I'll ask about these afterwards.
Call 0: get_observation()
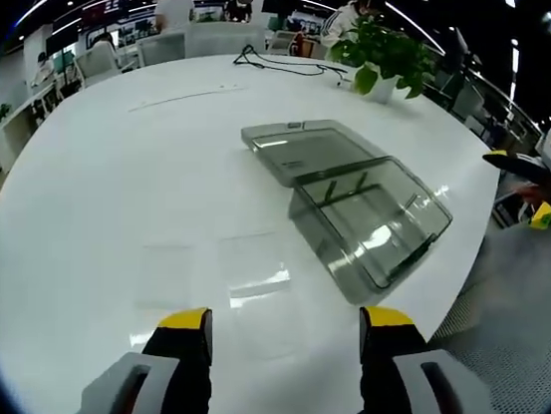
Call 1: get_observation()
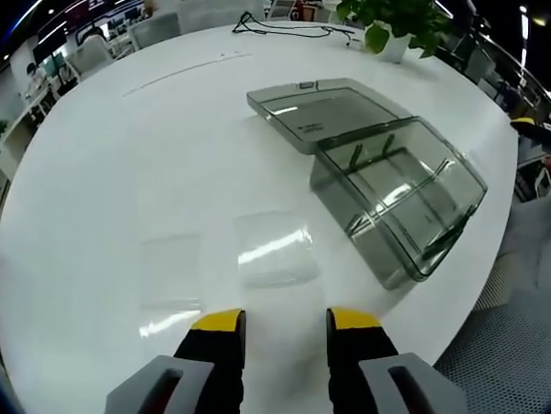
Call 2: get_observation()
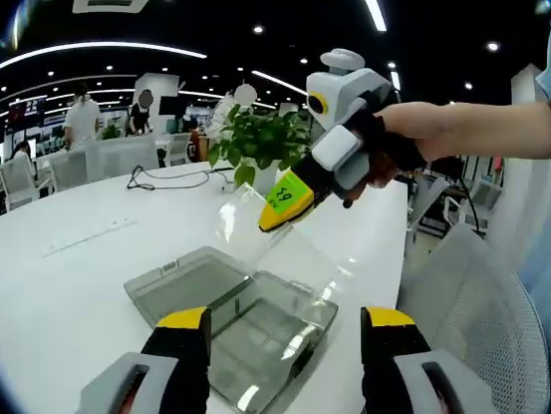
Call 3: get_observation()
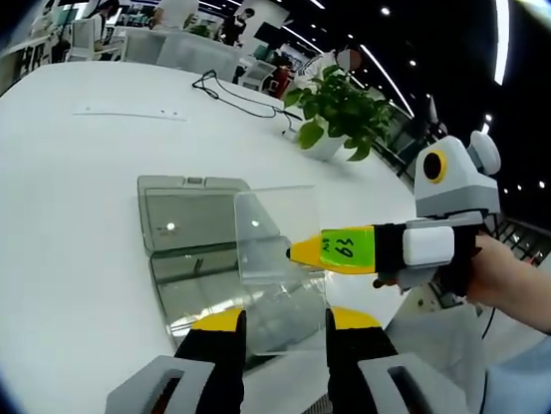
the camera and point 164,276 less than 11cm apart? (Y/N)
N

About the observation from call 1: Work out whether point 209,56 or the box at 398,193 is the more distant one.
point 209,56

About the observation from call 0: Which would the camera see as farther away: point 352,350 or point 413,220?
point 413,220

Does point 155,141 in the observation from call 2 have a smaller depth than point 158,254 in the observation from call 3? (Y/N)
N

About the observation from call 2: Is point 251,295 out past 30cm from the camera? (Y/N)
N

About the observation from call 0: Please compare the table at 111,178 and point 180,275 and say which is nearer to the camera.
point 180,275

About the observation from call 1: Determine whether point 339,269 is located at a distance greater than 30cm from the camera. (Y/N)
N

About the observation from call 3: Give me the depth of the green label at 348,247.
10.4cm

